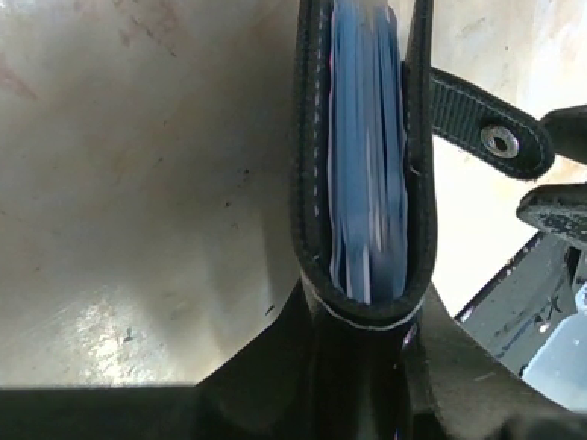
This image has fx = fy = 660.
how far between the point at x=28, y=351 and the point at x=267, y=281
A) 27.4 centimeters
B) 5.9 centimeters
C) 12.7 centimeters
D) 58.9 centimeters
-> B
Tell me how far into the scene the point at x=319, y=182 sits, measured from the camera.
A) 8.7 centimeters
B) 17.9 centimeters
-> A
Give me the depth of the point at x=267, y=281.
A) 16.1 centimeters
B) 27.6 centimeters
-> A
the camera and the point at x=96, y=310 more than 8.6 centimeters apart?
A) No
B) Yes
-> B
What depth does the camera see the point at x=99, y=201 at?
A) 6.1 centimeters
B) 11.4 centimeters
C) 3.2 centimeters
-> B
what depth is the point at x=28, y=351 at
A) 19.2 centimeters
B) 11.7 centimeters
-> B
